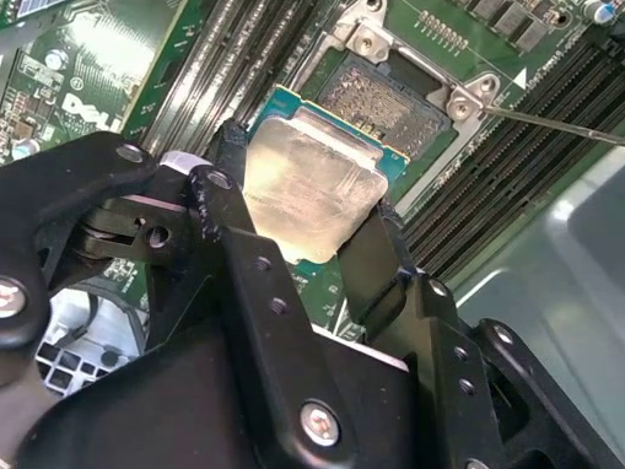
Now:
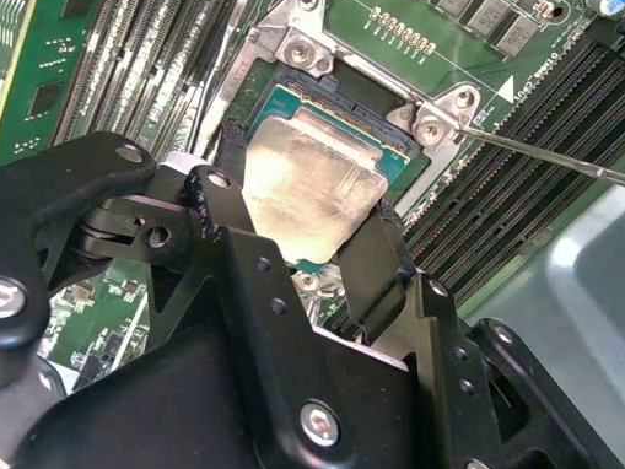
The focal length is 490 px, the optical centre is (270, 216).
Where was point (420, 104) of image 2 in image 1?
[454, 88]
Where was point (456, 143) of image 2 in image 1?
[479, 119]
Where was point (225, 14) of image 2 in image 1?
[311, 11]
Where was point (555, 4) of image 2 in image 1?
[560, 13]
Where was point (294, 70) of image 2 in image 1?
[359, 57]
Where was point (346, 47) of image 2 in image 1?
[400, 40]
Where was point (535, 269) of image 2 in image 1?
[537, 227]
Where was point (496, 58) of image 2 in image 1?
[514, 53]
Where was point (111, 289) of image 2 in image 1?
hidden
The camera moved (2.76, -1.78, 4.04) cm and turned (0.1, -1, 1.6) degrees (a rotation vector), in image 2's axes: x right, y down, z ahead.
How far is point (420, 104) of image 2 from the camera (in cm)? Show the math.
Same point in image 1: (454, 88)
Lens distortion: small
Corrected for the turn = (454, 88) rotated by (-0.1, 1, -1.6) degrees = (460, 83)
Shift in x = 460 - 420 = 40 px
Pixels from centre = 460 - 270 = 190 px
Depth = (focal length × move right - pixels from centre × move ahead) / shift = (490 × 2.76 - 190 × 4.04) / 40 = (1352.4 - 767.6) / 40 = 584.8 / 40 = 14.6 cm
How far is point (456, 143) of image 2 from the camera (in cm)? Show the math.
Same point in image 1: (479, 119)
Lens distortion: small
Corrected for the turn = (479, 119) rotated by (-0.1, 1, -1.6) degrees = (486, 113)
Shift in x = 486 - 456 = 30 px
Pixels from centre = 486 - 270 = 216 px
Depth = (focal length × move right - pixels from centre × move ahead) / shift = (490 × 2.76 - 216 × 4.04) / 30 = (1352.4 - 872.64) / 30 = 479.76 / 30 = 16.0 cm
